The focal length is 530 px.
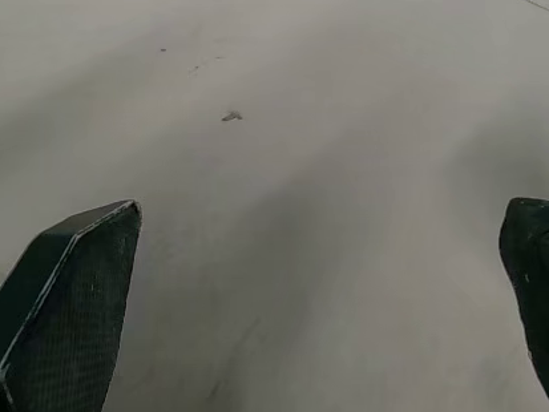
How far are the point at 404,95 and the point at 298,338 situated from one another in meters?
0.130

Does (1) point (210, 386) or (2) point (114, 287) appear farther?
(1) point (210, 386)

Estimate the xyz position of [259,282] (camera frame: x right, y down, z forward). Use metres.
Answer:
(-0.004, 0.023, 0.162)

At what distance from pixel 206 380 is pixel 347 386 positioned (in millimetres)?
38

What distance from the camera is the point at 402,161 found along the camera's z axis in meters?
0.207

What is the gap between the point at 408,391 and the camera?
0.474 feet

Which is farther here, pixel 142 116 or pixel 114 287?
pixel 142 116

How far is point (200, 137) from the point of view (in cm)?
19.9

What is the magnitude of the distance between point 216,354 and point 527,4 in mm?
277

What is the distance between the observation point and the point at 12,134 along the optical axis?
18.6cm

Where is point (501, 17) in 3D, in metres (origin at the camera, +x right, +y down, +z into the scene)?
(0.128, -0.106, 0.288)

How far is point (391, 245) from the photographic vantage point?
178mm

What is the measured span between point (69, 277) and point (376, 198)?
5.43 inches

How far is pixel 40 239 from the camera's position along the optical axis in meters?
0.075

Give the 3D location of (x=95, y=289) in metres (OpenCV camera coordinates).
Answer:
(-0.026, 0.012, 0.078)

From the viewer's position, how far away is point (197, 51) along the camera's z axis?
232mm

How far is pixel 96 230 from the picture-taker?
0.263 feet

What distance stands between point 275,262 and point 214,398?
4.6cm

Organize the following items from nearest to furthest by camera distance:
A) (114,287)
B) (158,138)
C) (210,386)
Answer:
(114,287)
(210,386)
(158,138)

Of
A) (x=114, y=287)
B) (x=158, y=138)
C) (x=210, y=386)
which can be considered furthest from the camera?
(x=158, y=138)

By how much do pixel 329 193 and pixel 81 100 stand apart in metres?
0.103

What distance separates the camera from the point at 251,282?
0.162 meters

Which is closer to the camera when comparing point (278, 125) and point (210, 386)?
point (210, 386)
